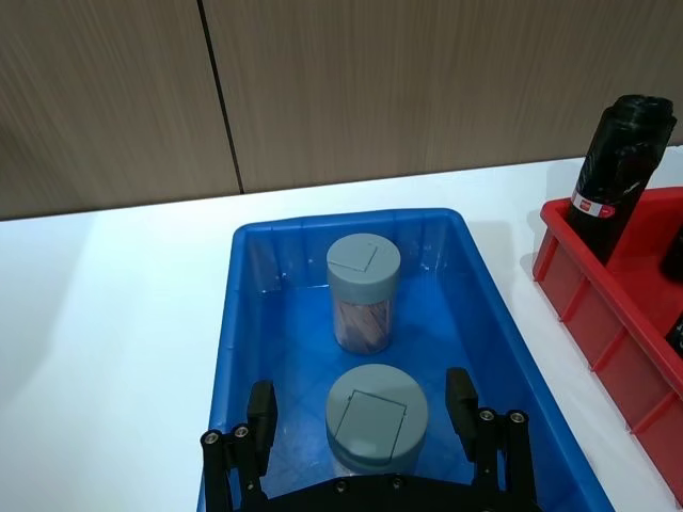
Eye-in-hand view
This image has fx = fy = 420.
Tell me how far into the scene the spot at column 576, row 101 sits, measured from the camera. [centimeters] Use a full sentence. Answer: The spot at column 576, row 101 sits 48.2 centimetres from the camera.
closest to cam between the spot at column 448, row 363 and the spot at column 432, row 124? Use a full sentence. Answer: Comparing the spot at column 448, row 363 and the spot at column 432, row 124, the smaller distance from the camera belongs to the spot at column 448, row 363.
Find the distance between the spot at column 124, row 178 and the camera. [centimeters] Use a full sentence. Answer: The distance from the camera to the spot at column 124, row 178 is 44.2 centimetres.
